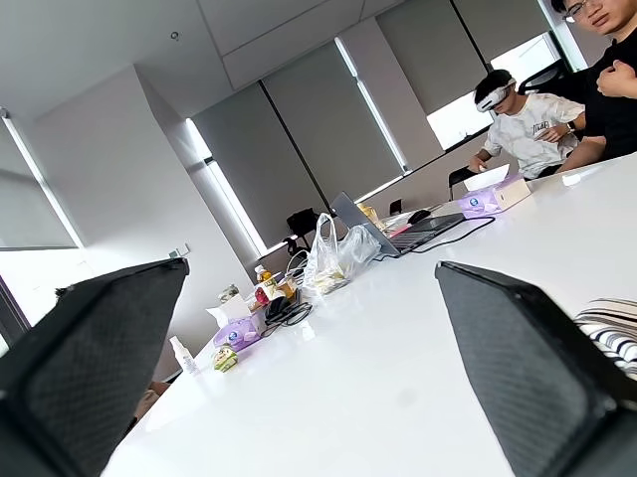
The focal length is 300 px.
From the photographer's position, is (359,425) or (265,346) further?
(265,346)

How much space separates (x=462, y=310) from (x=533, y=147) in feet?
6.872

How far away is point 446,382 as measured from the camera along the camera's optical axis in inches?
11.39

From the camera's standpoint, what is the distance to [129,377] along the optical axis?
0.068 m

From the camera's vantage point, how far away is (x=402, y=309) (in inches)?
20.02

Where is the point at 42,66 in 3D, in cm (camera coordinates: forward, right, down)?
(194.3, -182.4, -124.5)

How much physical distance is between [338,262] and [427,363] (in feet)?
1.928

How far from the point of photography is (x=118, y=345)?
0.212ft

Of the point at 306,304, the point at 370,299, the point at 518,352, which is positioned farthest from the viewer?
the point at 306,304

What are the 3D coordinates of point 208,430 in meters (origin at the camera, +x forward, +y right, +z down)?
(0.472, -0.172, 0.276)

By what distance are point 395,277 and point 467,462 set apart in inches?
19.62

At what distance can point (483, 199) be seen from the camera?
2.465 feet

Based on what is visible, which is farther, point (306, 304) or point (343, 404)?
point (306, 304)

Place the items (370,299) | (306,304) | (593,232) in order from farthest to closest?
(306,304) > (370,299) > (593,232)

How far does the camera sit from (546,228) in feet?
1.641

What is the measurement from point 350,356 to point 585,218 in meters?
0.411

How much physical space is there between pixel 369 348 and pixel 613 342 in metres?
0.273

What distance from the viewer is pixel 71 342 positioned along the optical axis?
0.053 metres

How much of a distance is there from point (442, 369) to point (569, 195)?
50.9cm

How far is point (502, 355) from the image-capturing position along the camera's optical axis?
66 mm

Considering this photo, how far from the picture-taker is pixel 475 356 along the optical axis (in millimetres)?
77

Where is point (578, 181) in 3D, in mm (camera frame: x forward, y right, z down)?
(631, 546, -153)

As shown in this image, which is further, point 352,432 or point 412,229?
point 412,229
